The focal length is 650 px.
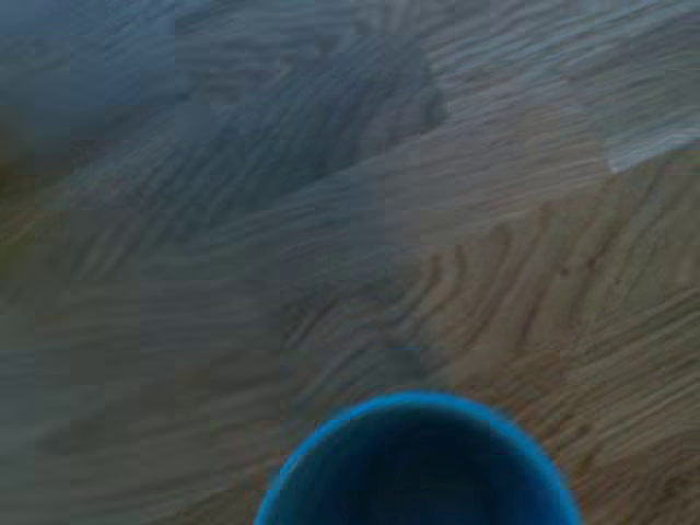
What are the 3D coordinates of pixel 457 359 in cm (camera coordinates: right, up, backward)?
(4.0, -3.8, -26.9)

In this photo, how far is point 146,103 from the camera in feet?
0.997

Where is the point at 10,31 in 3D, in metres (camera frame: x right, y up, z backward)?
(-0.168, 0.113, -0.317)

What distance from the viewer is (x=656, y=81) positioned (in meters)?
0.280

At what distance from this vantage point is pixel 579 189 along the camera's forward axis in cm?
27.6

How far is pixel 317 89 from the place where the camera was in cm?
29.7

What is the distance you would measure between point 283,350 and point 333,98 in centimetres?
11.4

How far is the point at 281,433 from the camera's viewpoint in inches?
10.67

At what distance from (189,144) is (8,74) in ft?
0.321

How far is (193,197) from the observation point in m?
0.295

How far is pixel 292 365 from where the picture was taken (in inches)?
10.85

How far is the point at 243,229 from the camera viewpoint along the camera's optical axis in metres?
0.289

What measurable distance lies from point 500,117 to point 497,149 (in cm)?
1.4

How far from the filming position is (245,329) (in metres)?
0.281

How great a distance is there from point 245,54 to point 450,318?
0.152 meters

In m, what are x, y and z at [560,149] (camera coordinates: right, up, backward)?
(0.085, 0.050, -0.279)

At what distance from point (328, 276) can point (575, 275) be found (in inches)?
4.04

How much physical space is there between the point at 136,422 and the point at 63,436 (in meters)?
0.032
